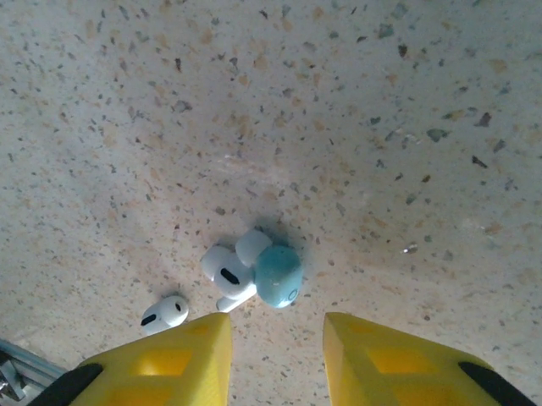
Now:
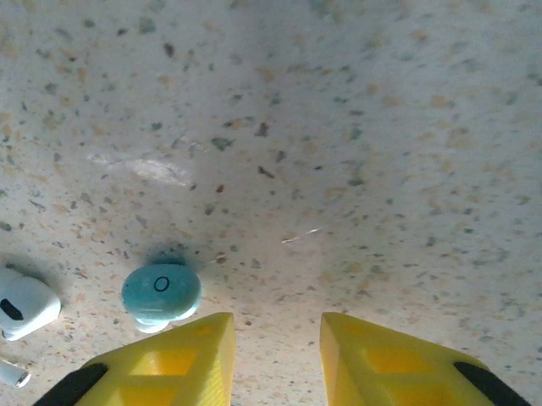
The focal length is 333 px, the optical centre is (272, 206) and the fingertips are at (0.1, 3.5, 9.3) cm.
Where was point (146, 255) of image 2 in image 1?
[337, 242]
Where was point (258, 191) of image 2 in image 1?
[467, 181]
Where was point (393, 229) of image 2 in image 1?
out of view
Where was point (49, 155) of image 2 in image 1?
[272, 149]
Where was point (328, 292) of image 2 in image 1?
[528, 292]
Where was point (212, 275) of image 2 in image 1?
[399, 264]
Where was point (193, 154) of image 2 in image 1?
[405, 145]
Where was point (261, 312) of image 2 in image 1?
[443, 307]
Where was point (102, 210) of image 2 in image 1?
[306, 197]
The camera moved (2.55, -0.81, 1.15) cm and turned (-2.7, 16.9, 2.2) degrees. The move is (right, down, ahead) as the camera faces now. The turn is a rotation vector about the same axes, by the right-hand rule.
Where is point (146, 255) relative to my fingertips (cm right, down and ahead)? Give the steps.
Match in image 1: (337, 242)
Lens distortion: small
Without the rotation = (337, 242) rotated by (2.7, -16.9, -2.2) degrees = (239, 225)
Disparity in x = 239 - 146 = 93 px
Pixels from centre = 239 - 272 = -33 px
Depth = (focal length * move right - pixels from centre * move ahead) / disparity = (333 * 2.55 - (-33) * 1.15) / 93 = (849.15 - (-37.95)) / 93 = 887.1 / 93 = 9.5 cm
Right of the camera = (x - centre x) * depth / focal length = (146 - 272) * 9.5 / 333 = -3.6 cm
Down from the camera = (y - centre y) * depth / focal length = (255 - 206) * 9.5 / 333 = 1.4 cm
From the fingertips = (right, down, depth) - fingertips = (-3.6, 1.4, 9.5) - (0.1, 3.5, 9.3) = (-3.7, -2.1, 0.2) cm
Between the fingers? maybe
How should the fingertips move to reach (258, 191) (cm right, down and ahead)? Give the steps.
Match in image 1: (467, 181)
Lens distortion: small
Without the rotation = (467, 181) rotated by (2.7, -16.9, -2.2) degrees = (351, 164)
Disparity in x = 351 - 258 = 93 px
Pixels from centre = 351 - 272 = 79 px
Depth = (focal length * move right - pixels from centre * move ahead) / disparity = (333 * 2.55 - 79 * 1.15) / 93 = (849.15 - 90.85) / 93 = 758.3 / 93 = 8.2 cm
Right of the camera = (x - centre x) * depth / focal length = (258 - 272) * 8.2 / 333 = -0.3 cm
Down from the camera = (y - centre y) * depth / focal length = (191 - 206) * 8.2 / 333 = -0.4 cm
From the fingertips = (right, down, depth) - fingertips = (-0.3, -0.4, 8.2) - (0.1, 3.5, 9.3) = (-0.4, -3.9, -1.1) cm
Between the fingers? no
